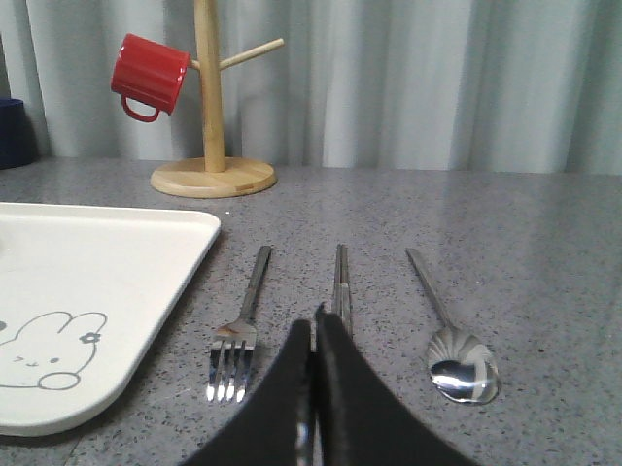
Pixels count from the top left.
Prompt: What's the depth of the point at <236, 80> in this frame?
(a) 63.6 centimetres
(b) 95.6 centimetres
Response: (a)

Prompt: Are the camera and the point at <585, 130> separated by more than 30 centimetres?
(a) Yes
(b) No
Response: (a)

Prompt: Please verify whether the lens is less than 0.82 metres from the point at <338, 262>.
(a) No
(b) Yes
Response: (b)

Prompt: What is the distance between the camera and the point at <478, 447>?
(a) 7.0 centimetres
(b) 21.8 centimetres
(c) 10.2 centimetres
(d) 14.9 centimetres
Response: (b)

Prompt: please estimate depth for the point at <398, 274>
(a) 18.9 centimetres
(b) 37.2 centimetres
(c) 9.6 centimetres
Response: (b)

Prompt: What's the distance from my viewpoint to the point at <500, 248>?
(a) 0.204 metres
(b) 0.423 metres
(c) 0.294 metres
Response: (b)

